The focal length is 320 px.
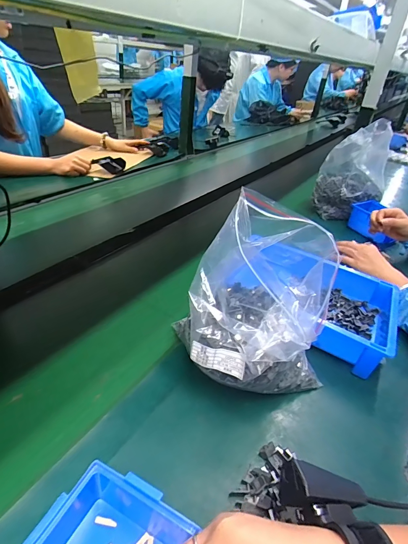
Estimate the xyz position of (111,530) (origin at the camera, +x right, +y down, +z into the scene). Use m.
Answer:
(-0.091, 0.252, 0.317)

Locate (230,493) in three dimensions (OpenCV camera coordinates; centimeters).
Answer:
(2.9, 24.5, 35.9)

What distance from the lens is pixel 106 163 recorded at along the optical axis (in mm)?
1186

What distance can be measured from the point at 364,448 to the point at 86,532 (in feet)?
1.16

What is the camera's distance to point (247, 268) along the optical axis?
1.764 feet

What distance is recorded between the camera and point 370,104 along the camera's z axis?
3.318 feet

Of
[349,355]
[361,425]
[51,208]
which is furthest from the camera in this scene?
[51,208]

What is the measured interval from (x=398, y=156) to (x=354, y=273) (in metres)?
1.71

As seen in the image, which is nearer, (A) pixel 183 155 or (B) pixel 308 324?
(B) pixel 308 324

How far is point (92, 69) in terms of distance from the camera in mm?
928

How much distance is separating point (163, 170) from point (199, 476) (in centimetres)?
113.6

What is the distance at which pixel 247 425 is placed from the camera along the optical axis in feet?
1.41

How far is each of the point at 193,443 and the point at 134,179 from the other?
99.1 centimetres

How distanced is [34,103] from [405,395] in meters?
1.53

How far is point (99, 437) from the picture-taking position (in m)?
0.39

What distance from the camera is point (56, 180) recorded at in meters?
1.16

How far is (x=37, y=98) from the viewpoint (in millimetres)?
1297

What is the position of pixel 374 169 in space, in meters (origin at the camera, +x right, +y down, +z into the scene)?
(0.531, -0.318, 1.011)

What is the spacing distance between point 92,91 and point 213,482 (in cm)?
104.5

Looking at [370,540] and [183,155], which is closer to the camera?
[370,540]

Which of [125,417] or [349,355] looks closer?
[125,417]

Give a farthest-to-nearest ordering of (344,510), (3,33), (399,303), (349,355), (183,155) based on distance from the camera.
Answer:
1. (183,155)
2. (3,33)
3. (399,303)
4. (349,355)
5. (344,510)

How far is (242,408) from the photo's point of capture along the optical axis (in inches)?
17.69
